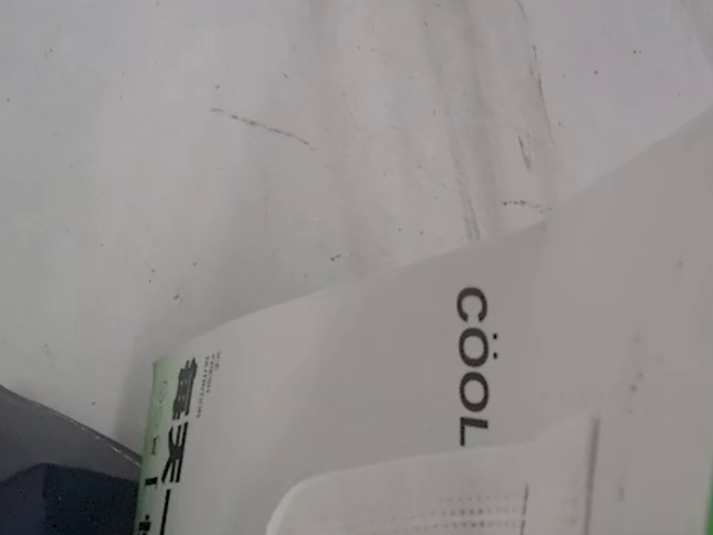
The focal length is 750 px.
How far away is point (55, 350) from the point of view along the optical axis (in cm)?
37.7

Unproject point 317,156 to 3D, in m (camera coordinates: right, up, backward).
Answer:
(-0.016, 0.048, -0.379)

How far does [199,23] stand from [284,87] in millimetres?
60

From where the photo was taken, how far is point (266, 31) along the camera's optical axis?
408mm

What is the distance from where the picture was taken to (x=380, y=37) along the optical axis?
15.42 inches

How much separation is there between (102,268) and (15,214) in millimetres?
58

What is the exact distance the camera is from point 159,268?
37.9cm

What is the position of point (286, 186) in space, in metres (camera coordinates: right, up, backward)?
(-0.031, 0.034, -0.377)

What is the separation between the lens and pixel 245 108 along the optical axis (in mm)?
397

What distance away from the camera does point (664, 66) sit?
1.154ft

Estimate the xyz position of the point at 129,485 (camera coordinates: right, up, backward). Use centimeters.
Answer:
(-8.5, -8.0, -28.9)

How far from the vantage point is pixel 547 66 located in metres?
0.365

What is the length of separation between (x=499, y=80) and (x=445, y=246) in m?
0.082

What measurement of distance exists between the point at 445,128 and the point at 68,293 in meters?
0.199

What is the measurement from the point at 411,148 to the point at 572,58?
8.6 centimetres

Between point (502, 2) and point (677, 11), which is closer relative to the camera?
point (677, 11)

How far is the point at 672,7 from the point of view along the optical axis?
0.360 metres

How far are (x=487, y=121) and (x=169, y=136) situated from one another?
16.0 centimetres

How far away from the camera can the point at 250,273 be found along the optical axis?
36.7 cm
